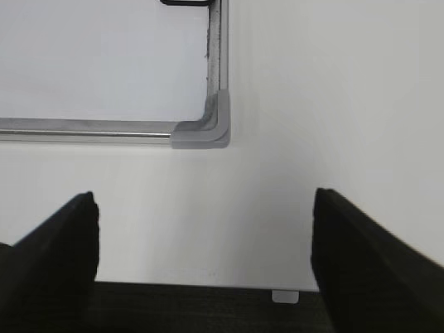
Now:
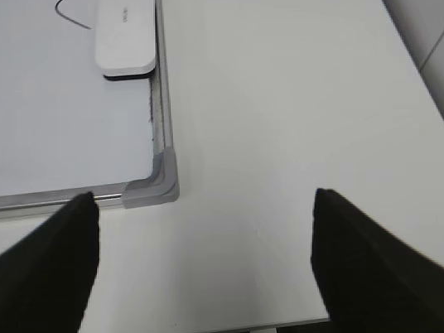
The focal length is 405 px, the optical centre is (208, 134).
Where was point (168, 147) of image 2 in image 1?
[223, 89]
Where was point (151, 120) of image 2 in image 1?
[207, 56]
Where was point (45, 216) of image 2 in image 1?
[88, 146]
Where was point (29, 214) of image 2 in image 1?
[74, 141]
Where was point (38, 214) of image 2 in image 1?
[83, 142]
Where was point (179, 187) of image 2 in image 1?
[231, 134]
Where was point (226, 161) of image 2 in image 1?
[284, 111]
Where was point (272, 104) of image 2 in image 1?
[344, 52]
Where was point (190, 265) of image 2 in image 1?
[234, 217]
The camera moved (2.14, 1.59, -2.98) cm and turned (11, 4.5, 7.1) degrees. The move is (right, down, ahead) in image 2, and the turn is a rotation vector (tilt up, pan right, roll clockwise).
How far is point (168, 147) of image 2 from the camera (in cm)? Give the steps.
Match in image 1: (223, 89)
Lens distortion: small
Without the rotation = (223, 89) rotated by (-11, -4.5, -7.1) degrees = (190, 167)
Shift in x = 190 - 168 = 22 px
Pixels from centre = 190 - 208 = -18 px
Depth = (focal length * move right - pixels from centre * move ahead) / shift = (405 * 2.14 - (-18) * (-2.98)) / 22 = (866.7 - 53.64) / 22 = 813.06 / 22 = 37.0 cm
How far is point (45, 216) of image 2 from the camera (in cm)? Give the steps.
Match in image 1: (88, 146)
Lens distortion: small
Without the rotation = (88, 146) rotated by (-11, -4.5, -7.1) degrees = (56, 244)
Shift in y = 244 - 216 = 28 px
Pixels from centre = 244 - 134 = 110 px
Depth = (focal length * move down - pixels from centre * move ahead) / shift = (405 * 1.59 - 110 * (-2.98)) / 28 = (643.95 - (-327.8)) / 28 = 971.75 / 28 = 34.7 cm
